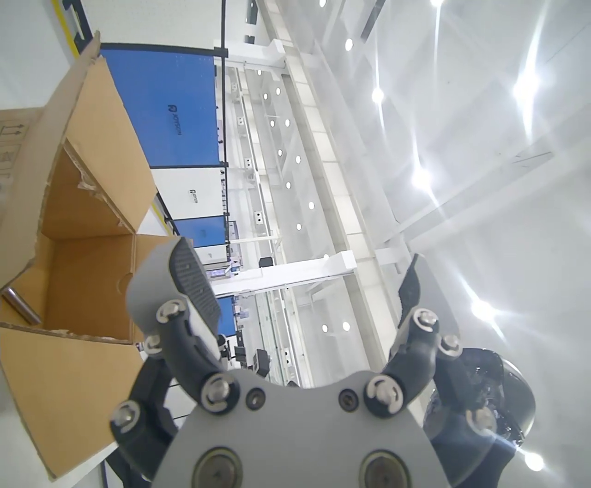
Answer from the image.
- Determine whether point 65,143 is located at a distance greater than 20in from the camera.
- no
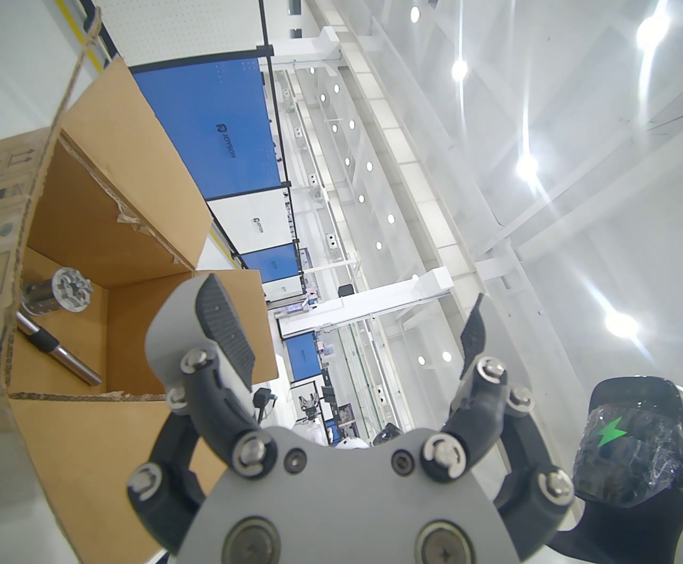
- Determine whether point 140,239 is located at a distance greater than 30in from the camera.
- no
